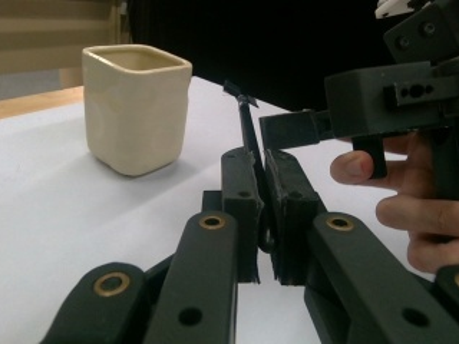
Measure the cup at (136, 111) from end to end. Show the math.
Physical span: about 13.7 cm
Endpoints: (136, 45), (136, 175)
Apparent span = 175 - 45 = 130 px
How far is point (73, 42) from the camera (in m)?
1.570
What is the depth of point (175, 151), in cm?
33.2
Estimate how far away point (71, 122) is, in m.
0.383
